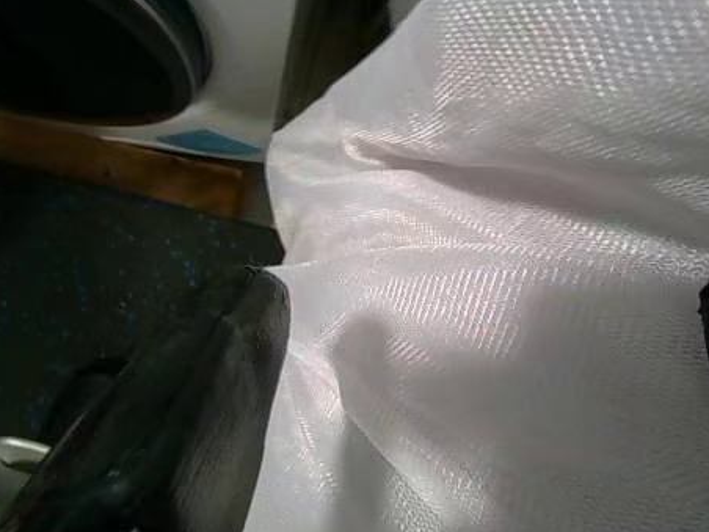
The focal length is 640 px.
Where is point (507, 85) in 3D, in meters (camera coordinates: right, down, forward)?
(0.024, -0.028, 0.095)

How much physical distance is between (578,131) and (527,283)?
36 mm

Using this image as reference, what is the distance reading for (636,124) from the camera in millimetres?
82

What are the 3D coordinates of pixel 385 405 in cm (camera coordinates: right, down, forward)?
(0.7, 3.1, 14.1)

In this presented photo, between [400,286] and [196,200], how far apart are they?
2.125ft

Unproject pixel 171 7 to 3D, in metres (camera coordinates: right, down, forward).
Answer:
(-0.089, -0.127, 0.308)

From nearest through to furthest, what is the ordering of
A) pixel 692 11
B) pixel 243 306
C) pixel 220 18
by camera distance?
pixel 692 11
pixel 243 306
pixel 220 18

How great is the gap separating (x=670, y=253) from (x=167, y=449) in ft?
0.28

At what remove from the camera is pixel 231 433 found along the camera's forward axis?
75mm

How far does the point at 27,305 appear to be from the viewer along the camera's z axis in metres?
0.66

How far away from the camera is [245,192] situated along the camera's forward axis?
2.541ft

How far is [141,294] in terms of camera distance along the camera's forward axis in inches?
26.24

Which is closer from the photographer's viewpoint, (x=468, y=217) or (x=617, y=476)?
(x=617, y=476)

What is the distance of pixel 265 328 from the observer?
0.297 feet

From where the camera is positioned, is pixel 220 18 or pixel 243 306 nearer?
pixel 243 306

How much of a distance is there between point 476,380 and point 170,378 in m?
0.07

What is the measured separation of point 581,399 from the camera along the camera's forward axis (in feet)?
0.36

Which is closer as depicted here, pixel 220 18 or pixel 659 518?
pixel 659 518

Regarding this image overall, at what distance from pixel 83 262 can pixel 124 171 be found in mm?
138

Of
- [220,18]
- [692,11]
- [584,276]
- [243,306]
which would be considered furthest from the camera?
[220,18]

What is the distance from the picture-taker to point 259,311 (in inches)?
3.52

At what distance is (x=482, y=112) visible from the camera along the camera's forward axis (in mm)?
108

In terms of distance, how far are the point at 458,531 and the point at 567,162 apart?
0.07 m
